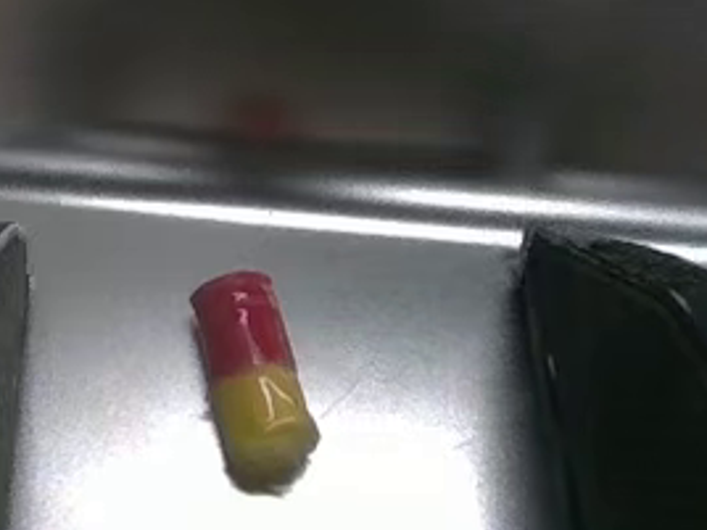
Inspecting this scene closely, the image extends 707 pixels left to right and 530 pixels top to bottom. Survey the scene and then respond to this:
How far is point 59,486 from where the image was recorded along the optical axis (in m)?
0.095

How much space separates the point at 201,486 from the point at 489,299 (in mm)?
35

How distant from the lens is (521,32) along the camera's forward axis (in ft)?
0.340

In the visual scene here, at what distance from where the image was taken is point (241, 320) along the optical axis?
101mm

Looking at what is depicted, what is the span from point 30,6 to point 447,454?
0.059 metres

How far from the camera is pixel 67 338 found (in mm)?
101

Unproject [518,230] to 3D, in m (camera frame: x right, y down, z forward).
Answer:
(0.017, -0.004, 0.114)

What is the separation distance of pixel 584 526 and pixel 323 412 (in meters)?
0.025

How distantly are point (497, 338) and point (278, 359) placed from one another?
0.074 ft

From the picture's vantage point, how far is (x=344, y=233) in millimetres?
111

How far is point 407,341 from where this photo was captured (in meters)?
0.106

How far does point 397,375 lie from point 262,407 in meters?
0.015

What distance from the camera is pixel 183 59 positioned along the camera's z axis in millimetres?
104

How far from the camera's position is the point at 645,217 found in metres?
0.115

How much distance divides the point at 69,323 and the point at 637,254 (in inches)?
2.15

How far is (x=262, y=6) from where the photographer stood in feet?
0.330

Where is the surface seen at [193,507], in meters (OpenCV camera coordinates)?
(-0.015, 0.022, 0.096)

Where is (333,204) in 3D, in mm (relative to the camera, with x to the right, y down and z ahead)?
(-2, -6, 112)
